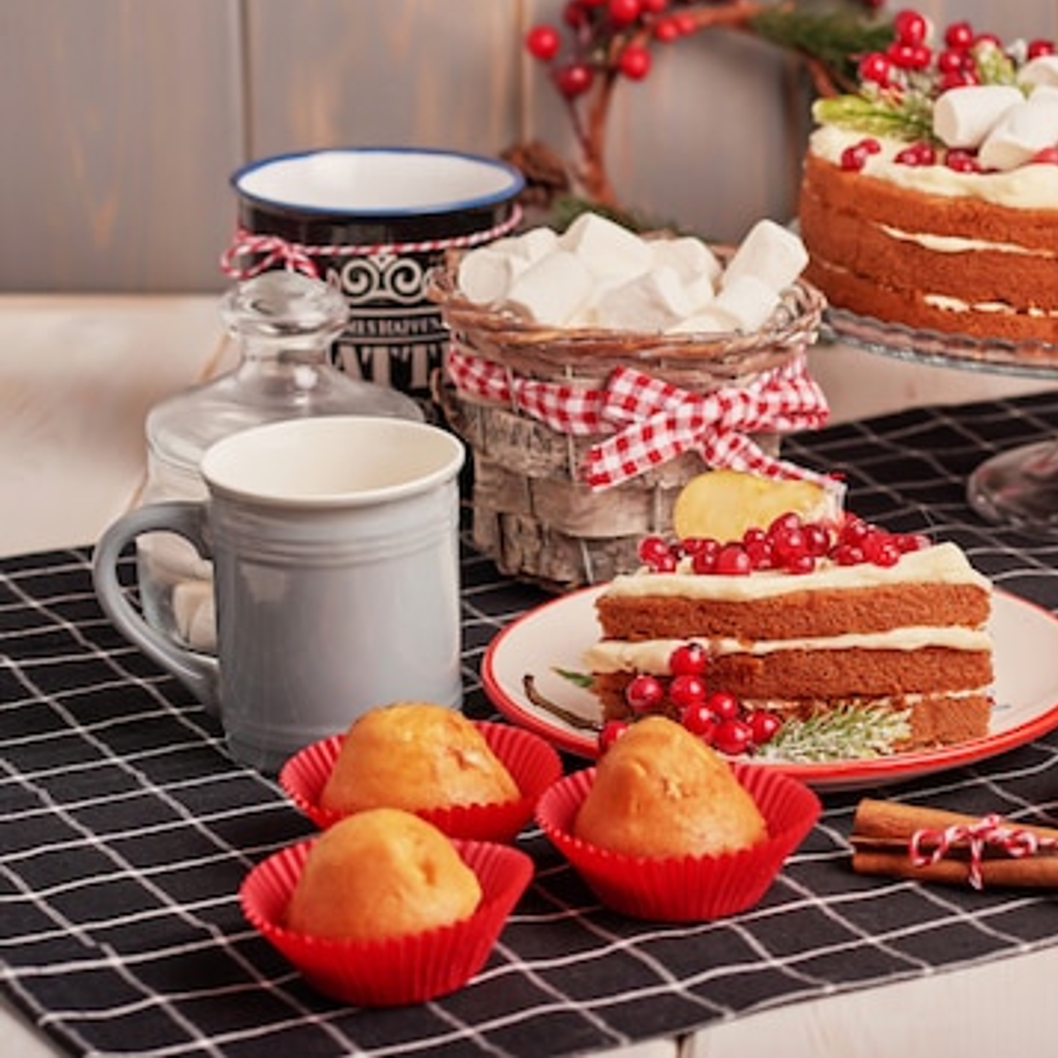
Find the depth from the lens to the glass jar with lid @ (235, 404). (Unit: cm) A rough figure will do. approx. 137 centimeters
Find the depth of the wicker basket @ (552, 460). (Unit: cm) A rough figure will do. approx. 139 centimeters
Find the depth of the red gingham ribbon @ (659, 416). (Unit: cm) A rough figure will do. approx. 138 centimeters
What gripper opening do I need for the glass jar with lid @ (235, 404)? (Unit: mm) approx. 75 millimeters
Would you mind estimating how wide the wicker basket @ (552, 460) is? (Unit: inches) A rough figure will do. approx. 5 inches
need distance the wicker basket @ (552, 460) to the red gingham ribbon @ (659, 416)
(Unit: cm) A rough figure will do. approx. 4 centimeters
